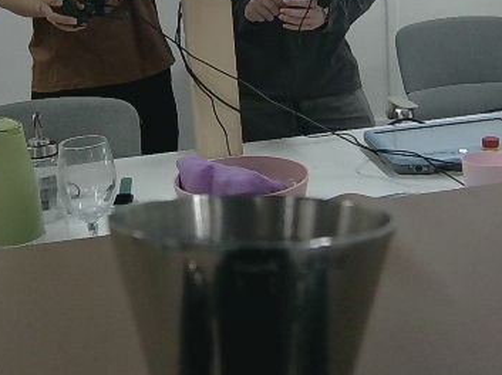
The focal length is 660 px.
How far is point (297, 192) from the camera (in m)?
0.889
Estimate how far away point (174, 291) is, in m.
0.202
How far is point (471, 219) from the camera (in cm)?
71.6
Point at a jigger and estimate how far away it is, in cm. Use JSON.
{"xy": [252, 290], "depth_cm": 18.9}
